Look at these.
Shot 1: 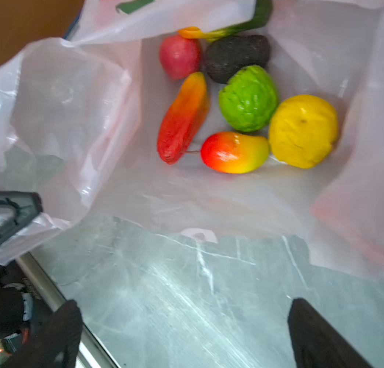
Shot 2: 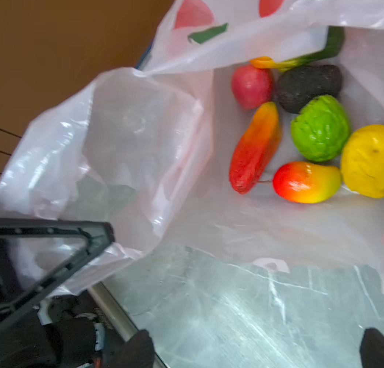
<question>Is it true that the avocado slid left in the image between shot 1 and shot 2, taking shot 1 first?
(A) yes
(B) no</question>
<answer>B</answer>
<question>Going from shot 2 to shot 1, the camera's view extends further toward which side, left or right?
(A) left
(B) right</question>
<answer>B</answer>
